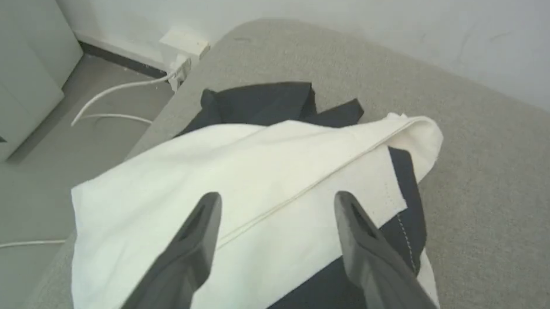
Pixel column 307, row 70 has a depth from the camera of 32.0 centimetres.
Relative to the camera, pixel column 36, row 210 sits at a depth of 58.6 centimetres.
Pixel column 336, row 125 sits 24.3 centimetres from the camera.
